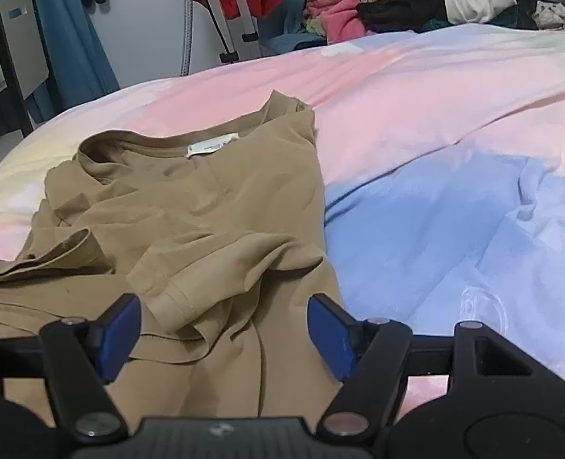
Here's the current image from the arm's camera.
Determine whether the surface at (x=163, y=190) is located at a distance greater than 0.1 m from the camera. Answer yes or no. Yes.
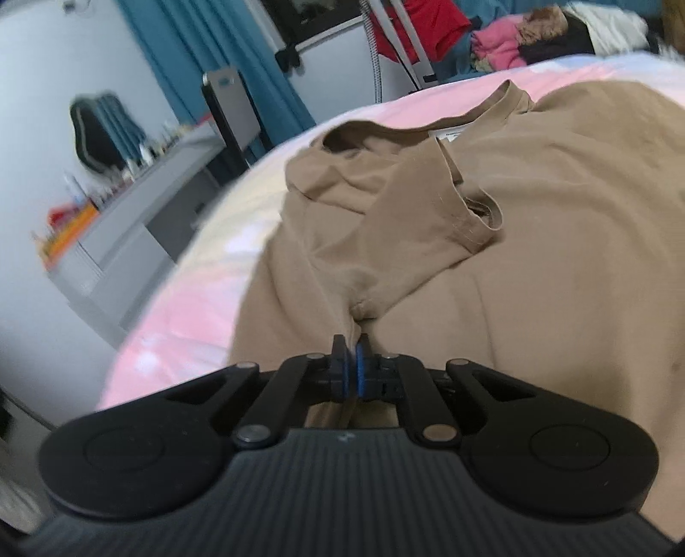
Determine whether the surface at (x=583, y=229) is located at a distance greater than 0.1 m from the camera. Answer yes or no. Yes.
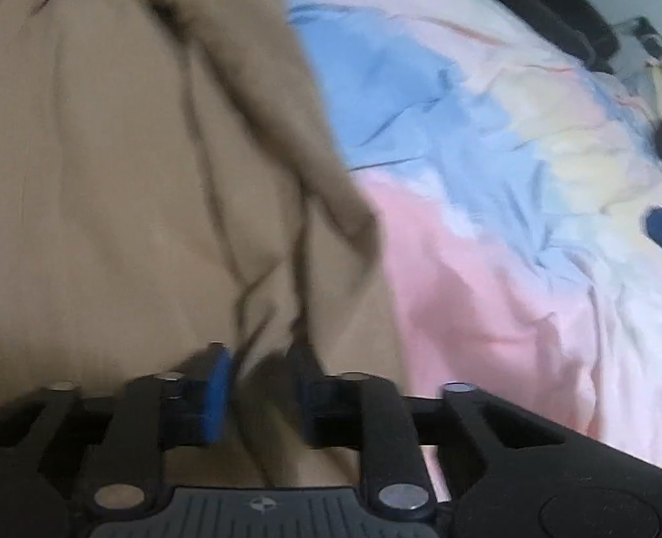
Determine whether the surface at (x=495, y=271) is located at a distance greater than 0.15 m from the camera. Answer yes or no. Yes.
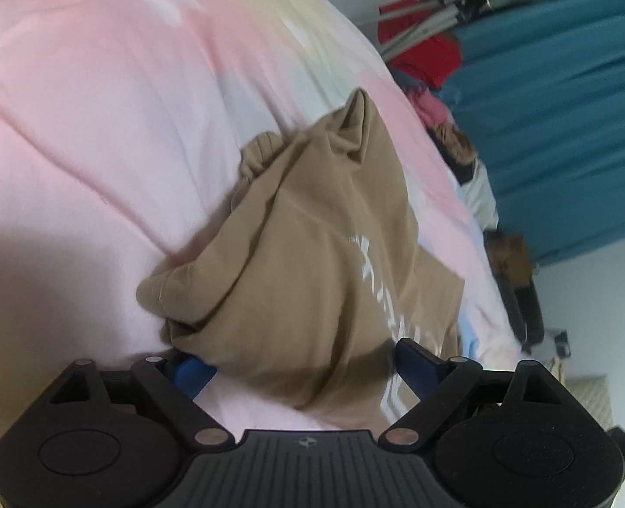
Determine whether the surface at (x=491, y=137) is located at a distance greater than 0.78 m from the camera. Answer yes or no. Yes.
